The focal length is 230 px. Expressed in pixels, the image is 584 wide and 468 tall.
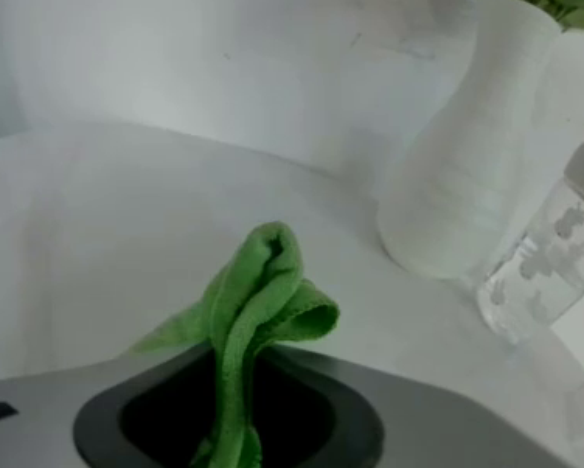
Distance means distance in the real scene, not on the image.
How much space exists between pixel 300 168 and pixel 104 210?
230 mm

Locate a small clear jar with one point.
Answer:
(558, 246)

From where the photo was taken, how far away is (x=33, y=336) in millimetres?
82

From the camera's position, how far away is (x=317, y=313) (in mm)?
116

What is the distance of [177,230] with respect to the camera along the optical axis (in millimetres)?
175

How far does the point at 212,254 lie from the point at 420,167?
17.2 cm

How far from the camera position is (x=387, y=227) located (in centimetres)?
19.7

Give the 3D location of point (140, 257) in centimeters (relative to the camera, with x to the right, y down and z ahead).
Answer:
(-11.0, 1.8, 14.7)

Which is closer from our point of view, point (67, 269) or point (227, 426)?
point (227, 426)

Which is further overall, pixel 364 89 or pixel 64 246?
pixel 364 89

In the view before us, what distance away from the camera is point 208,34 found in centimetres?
23.8

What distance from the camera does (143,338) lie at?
0.346 feet

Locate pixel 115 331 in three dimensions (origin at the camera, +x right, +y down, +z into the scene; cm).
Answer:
(-10.0, 5.9, 10.5)

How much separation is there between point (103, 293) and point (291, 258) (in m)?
0.125

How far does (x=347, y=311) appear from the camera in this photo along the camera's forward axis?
0.155m

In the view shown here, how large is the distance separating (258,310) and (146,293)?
3.38 inches

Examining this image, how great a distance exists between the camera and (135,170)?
0.758ft

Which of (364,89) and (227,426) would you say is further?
(364,89)

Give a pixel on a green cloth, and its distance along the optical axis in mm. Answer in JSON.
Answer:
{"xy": [244, 349], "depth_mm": 92}
